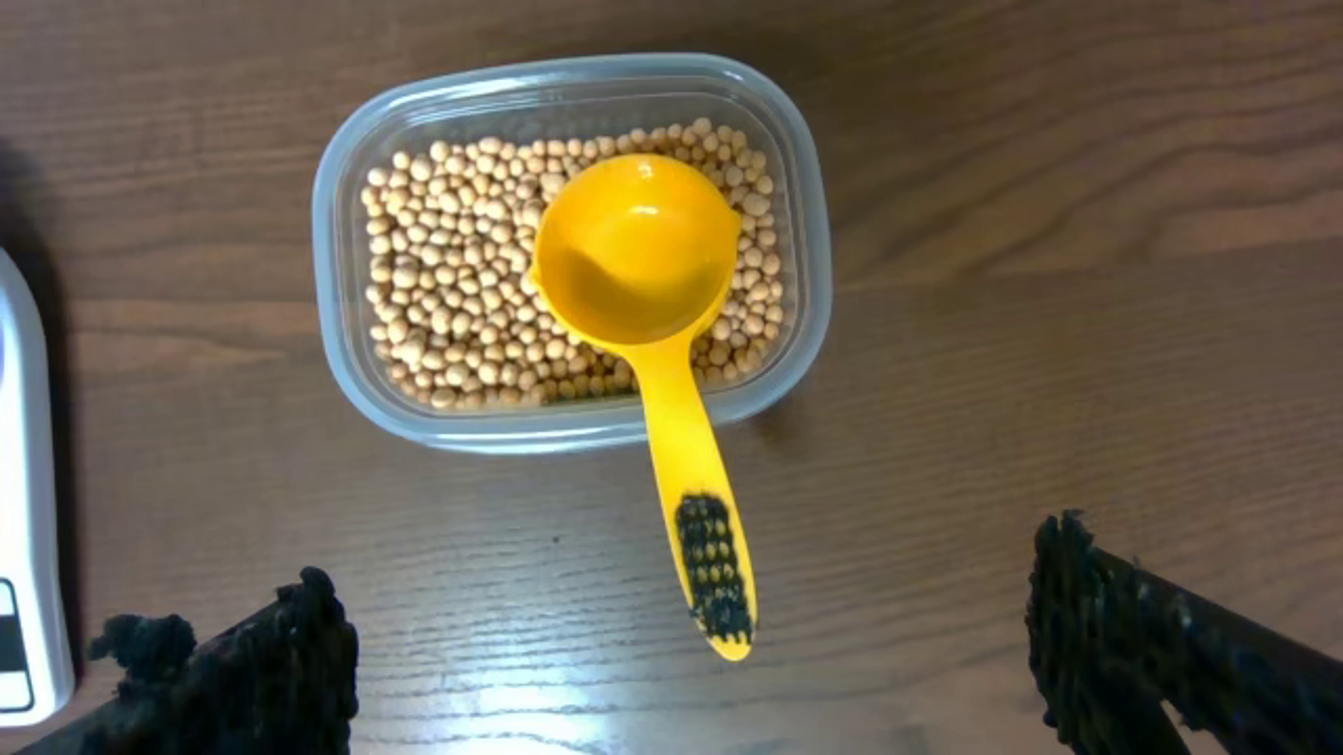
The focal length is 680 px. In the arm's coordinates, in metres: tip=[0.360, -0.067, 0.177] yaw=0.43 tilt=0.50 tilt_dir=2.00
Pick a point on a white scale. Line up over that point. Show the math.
White scale: at (34, 646)
Spot straight below the gripper: (665, 516)
Offset right in the image: about -0.248 m
Offset up in the image: about -0.062 m
Image right, in the arm's axes = (cos(yaw), sin(yaw)) = (cos(0.43), sin(0.43)) = (0.909, 0.417)
Image up, in the arm's axes = (-sin(yaw), cos(yaw)) = (-0.417, 0.909)
Move = offset right * image right + offset up * image up = -0.248 * (0.909, 0.417) + (-0.062) * (-0.417, 0.909) = (-0.200, -0.160) m
Target = tip + move = (0.360, -0.067) + (-0.200, -0.160) = (0.160, -0.227) m
Distance to move = sqrt((-0.200)^2 + (-0.160)^2) = 0.256 m
Already lined up (within 0.02 m)? 0.256 >= 0.02, so no
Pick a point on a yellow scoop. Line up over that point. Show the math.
Yellow scoop: at (641, 223)
Spot straight below the gripper: (665, 516)
Offset right in the image: about -0.009 m
Offset up in the image: about 0.094 m
Image right, in the arm's axes = (cos(yaw), sin(yaw)) = (cos(0.43), sin(0.43)) = (0.909, 0.417)
Image up, in the arm's axes = (-sin(yaw), cos(yaw)) = (-0.417, 0.909)
Move = offset right * image right + offset up * image up = -0.009 * (0.909, 0.417) + 0.094 * (-0.417, 0.909) = (-0.047, 0.082) m
Target = tip + move = (0.360, -0.067) + (-0.047, 0.082) = (0.313, 0.015) m
Distance to move = sqrt((-0.047)^2 + 0.082^2) = 0.095 m
Already lined up (within 0.02 m)? 0.095 >= 0.02, so no
